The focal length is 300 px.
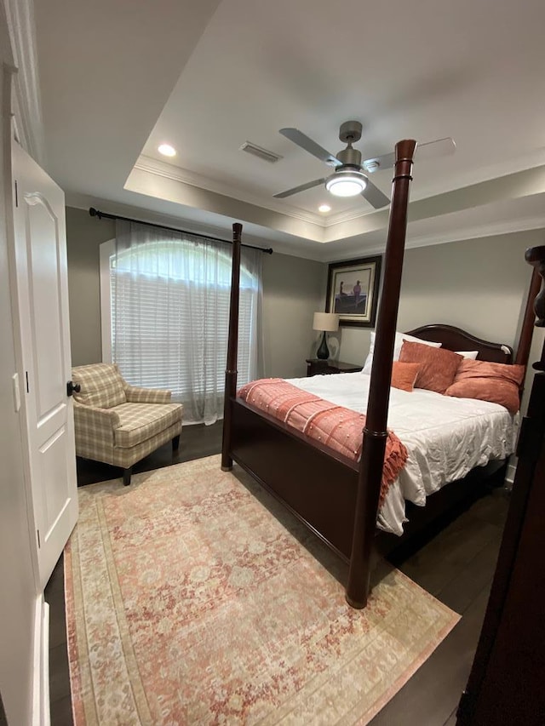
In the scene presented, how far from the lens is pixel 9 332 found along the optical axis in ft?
3.41

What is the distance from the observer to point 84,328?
10.4 ft

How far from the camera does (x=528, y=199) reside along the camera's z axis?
2398 millimetres

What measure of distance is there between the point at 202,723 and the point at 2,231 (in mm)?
1748

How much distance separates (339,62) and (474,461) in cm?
255

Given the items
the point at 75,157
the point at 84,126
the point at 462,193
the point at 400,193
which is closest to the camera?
the point at 400,193

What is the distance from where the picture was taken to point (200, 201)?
3025 mm

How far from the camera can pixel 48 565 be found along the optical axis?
5.19 ft

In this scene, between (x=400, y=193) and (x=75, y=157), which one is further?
(x=75, y=157)

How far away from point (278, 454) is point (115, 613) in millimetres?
1185

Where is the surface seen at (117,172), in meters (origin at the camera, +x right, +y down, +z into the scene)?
(-1.23, -1.51, 2.41)

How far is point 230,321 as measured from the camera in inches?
101

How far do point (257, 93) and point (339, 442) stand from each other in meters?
2.11

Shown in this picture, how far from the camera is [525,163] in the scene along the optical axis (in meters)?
2.30

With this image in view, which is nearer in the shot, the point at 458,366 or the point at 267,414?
the point at 267,414

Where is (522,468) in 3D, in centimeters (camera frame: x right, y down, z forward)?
(60, 25, 73)

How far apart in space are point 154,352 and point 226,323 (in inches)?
38.3

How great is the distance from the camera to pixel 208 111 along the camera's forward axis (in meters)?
2.00

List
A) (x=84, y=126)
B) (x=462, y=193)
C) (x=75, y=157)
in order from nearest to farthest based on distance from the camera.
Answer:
(x=84, y=126), (x=75, y=157), (x=462, y=193)

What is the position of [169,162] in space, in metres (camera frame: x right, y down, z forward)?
(-0.92, -1.80, 2.73)

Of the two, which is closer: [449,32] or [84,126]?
[449,32]

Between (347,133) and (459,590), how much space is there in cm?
287

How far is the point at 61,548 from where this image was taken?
1.77 meters
